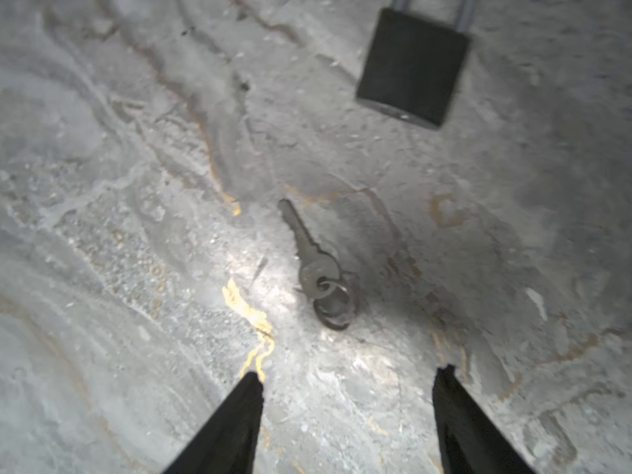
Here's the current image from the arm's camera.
[request] Were the padlock at (418, 50) swapped with the silver key at (320, 267), would the padlock at (418, 50) move toward the right side of the frame?
[reply] No.
[request] If a line-scan sensor read this frame column by column starting from the right edge, which would it capture first, the padlock at (418, 50) or the silver key at (320, 267)?
[reply] The padlock.
[request] If this photo were flipped upside down, would the silver key at (320, 267) appear above the silver shackle at (404, 1)?
[reply] Yes.
[request] If this photo were turned upside down, which would then appear higher in it: the silver shackle at (404, 1) or the silver key at (320, 267)?
[reply] The silver key.
